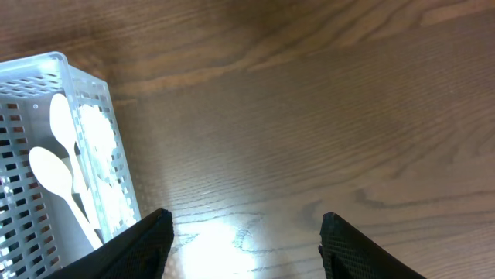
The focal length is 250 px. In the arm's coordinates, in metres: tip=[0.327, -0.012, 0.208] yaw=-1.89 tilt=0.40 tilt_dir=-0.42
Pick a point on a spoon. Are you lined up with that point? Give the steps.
Spoon: pixel (52, 173)
Where the gripper would land: (238, 160)
Error right in the picture ≈ -0.217 m
Error up in the picture ≈ -0.015 m
Picture right, in the arm's axes = (cos(yaw), sin(yaw)) = (cos(-1.89), sin(-1.89)) = (-0.314, -0.949)
Picture up, in the arm's axes = (-sin(yaw), cos(yaw)) = (0.949, -0.314)
Move = error right × picture right + error up × picture up = -0.217 × (-0.314, -0.949) + (-0.015) × (0.949, -0.314) = (0.054, 0.211) m
Goal = tip + move = (0.327, -0.012) + (0.054, 0.211) = (0.381, 0.199) m
Distance to move = √(0.054² + 0.211²) = 0.218 m
Lined up (within 0.02 m)? 0.218 ≥ 0.02, so no
